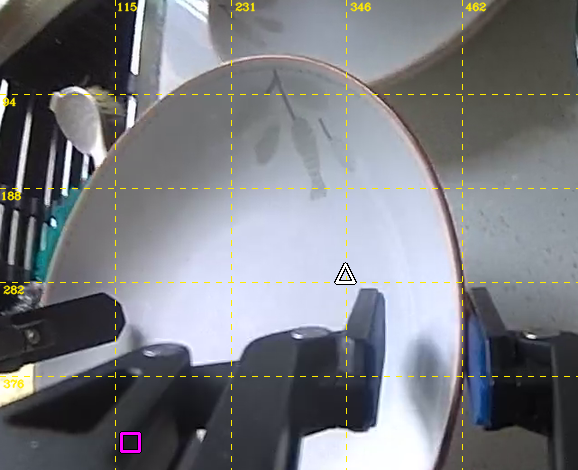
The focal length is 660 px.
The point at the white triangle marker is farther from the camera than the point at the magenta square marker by 10.6 cm.
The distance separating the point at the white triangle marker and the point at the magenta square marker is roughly 11.2 cm.
